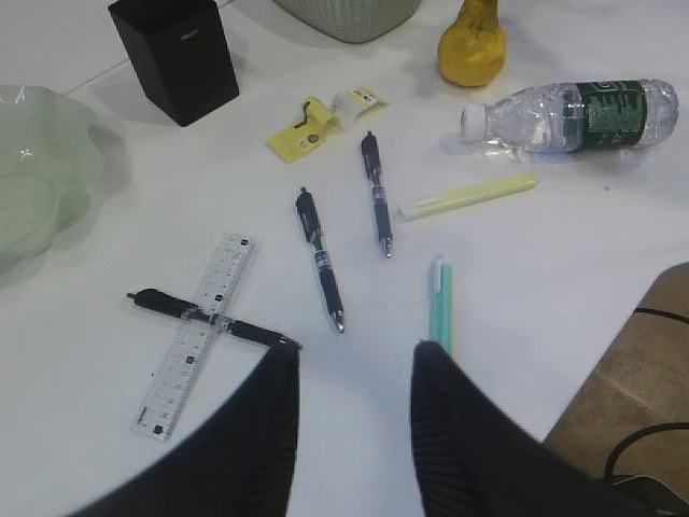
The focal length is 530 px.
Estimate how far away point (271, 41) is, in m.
0.620
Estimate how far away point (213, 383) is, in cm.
37.9
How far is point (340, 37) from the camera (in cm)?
60.6
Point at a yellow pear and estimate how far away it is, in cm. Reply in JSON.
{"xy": [472, 47], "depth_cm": 51.0}
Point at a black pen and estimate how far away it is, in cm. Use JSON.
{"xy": [307, 212], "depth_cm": 45.5}
